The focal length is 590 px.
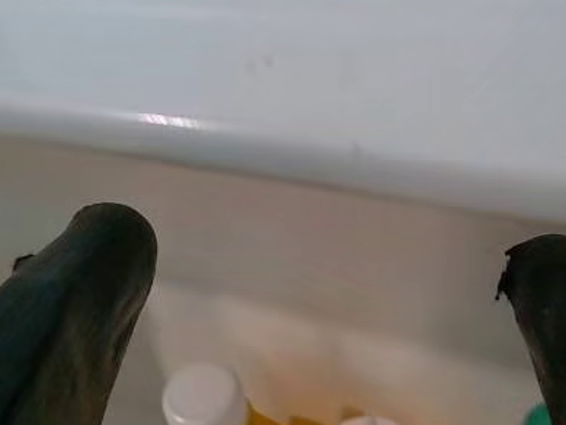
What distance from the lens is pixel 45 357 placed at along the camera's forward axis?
6.1 centimetres

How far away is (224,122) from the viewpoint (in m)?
0.093

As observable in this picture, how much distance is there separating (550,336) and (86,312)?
0.066 m

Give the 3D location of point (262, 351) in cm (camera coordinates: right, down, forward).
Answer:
(-0.9, 6.3, 26.0)

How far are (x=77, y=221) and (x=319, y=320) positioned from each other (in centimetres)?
15.6

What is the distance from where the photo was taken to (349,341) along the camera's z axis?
234 millimetres

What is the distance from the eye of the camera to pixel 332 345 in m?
0.241

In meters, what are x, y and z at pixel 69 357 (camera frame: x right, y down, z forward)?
(-0.025, 0.017, 0.066)

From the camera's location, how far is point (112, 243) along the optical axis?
87mm

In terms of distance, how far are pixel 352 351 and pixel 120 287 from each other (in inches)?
6.63

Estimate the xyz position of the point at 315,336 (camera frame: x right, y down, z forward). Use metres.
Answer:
(0.013, 0.052, 0.241)

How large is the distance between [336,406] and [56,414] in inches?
8.45

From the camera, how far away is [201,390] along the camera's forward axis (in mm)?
209

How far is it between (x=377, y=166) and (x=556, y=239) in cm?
3.4

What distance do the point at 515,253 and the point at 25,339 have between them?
0.076 metres

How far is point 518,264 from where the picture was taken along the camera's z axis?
96 mm

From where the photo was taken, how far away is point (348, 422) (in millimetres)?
203

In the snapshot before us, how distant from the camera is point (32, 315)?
65 mm
